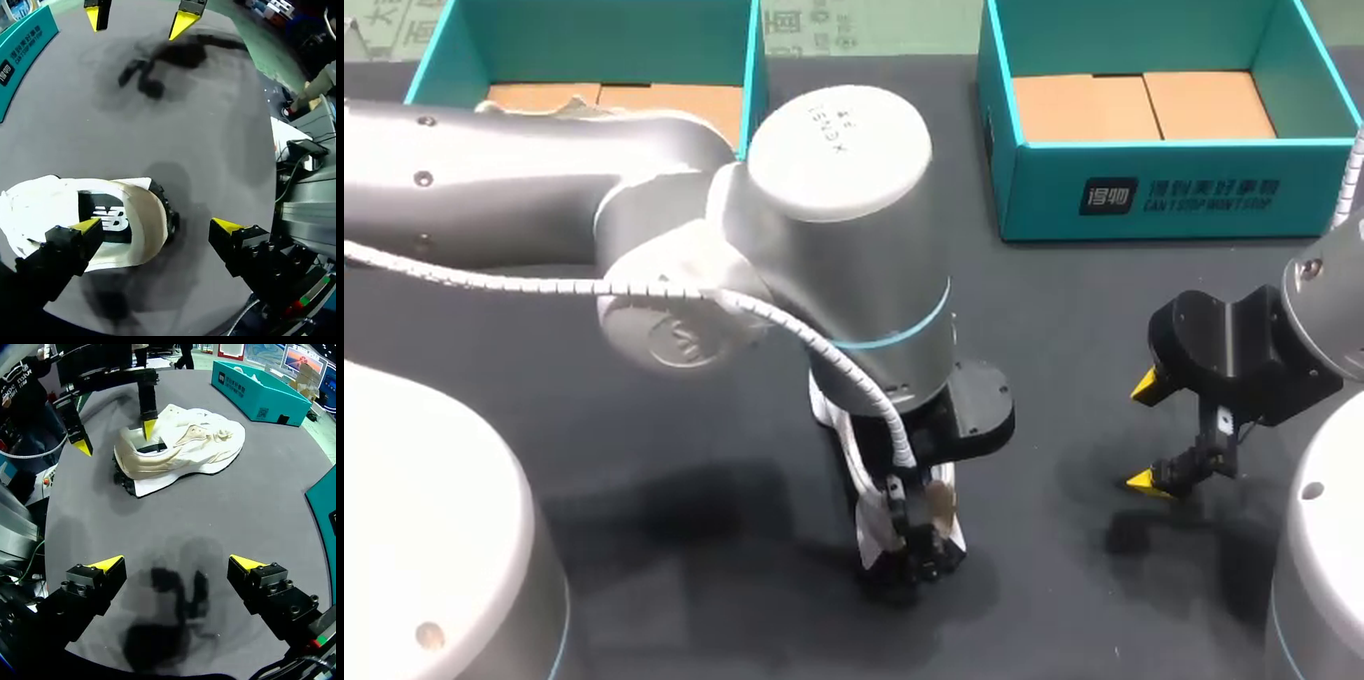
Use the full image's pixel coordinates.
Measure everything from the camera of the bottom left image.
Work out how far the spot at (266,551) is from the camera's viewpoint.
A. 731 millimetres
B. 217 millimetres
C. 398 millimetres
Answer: B.
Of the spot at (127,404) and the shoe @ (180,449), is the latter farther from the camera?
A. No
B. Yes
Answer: A.
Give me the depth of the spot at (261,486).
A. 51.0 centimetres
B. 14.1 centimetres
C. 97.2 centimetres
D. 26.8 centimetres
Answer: D.
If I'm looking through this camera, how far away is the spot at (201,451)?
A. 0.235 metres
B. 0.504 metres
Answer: A.
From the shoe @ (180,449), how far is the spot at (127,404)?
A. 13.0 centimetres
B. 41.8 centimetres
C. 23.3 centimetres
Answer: B.
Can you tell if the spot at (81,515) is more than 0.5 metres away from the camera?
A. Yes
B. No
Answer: B.
